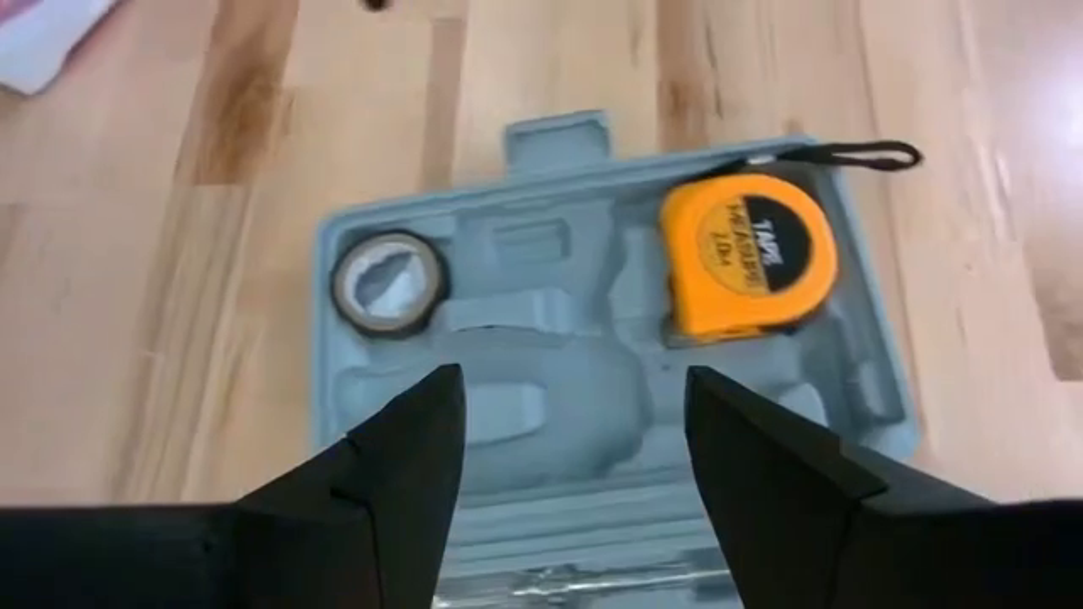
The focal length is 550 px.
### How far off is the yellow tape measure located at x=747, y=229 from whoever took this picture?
The yellow tape measure located at x=747, y=229 sits about 7.8 inches away.

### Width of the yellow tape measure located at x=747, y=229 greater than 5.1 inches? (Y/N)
N.

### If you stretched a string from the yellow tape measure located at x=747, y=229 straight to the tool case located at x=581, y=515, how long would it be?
About 4.5 inches, straight-line.

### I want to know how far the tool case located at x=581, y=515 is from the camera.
The tool case located at x=581, y=515 sits about 7.1 inches away.

